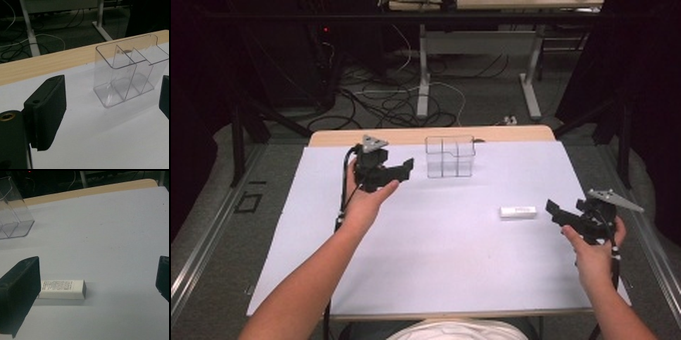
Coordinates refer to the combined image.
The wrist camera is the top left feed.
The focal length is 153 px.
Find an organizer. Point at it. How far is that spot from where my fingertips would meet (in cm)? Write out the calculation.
Where the fingertips would meet: pixel (117, 87), depth ≈ 11.2 cm
Organizer: pixel (130, 72), depth ≈ 24.2 cm
Ahead = object depth - fingertip depth = 24.2 - 11.2 = 13.0 cm
Right of the fingertips ≈ 3.3 cm
Down from the fingertips ≈ -2.2 cm
Distance = √(ahead² + right² + down²) = √(13.0² + 3.3² + (-2.2)²) = 13.6 cm
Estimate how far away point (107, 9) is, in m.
2.260
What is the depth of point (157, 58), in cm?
29.6
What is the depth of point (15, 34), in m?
1.594
